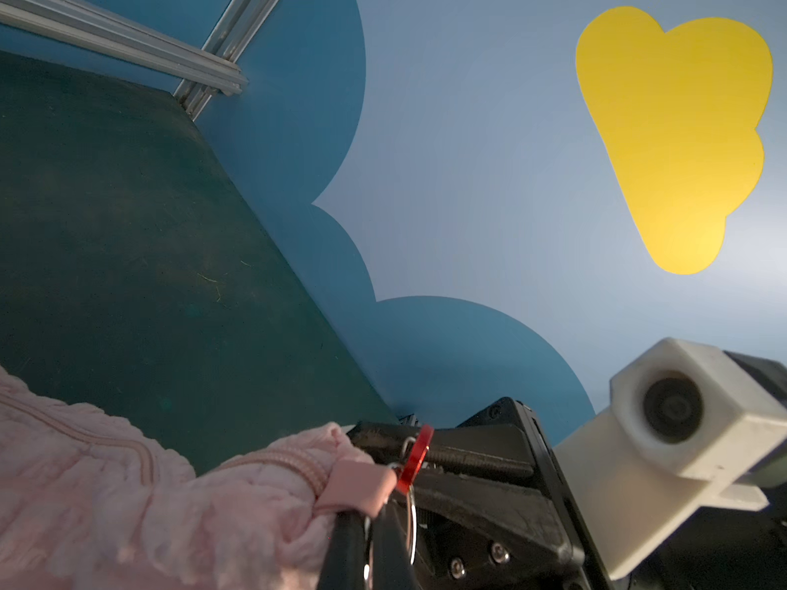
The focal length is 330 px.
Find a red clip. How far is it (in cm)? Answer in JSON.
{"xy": [423, 443], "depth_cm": 11.8}
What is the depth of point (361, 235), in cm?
60.0
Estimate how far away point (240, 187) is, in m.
0.62
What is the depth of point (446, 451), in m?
0.13
